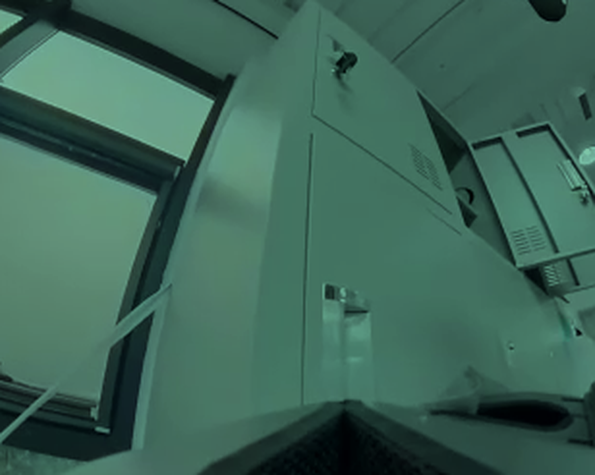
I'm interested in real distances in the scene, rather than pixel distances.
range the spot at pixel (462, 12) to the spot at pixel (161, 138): 168 centimeters.
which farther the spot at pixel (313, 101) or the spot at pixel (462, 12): The spot at pixel (462, 12).
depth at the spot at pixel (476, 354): 26 centimeters.
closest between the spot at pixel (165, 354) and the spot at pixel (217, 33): The spot at pixel (165, 354).
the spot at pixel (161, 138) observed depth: 116 centimeters.
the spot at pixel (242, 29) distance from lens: 129 centimeters.
